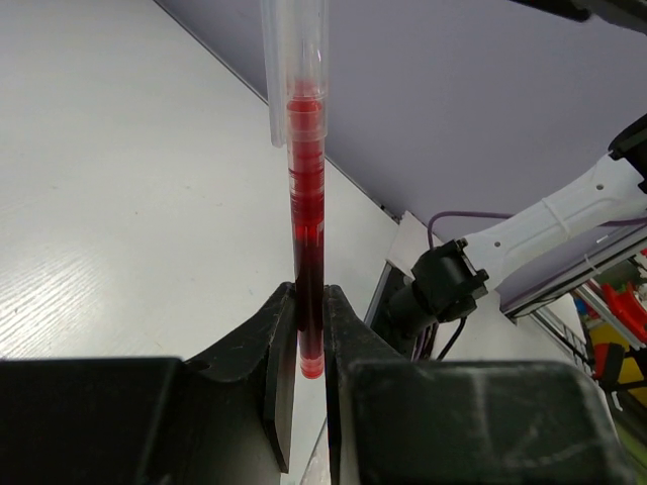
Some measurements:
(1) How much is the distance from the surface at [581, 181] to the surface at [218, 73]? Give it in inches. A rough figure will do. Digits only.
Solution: 23
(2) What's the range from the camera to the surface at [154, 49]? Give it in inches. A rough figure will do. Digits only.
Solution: 24
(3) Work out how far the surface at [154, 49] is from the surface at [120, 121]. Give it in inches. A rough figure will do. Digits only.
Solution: 8
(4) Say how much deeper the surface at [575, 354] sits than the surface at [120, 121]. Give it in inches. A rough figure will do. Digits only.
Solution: 17
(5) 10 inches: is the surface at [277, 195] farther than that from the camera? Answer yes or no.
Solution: Yes.
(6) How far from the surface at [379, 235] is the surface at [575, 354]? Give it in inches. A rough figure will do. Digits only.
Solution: 23
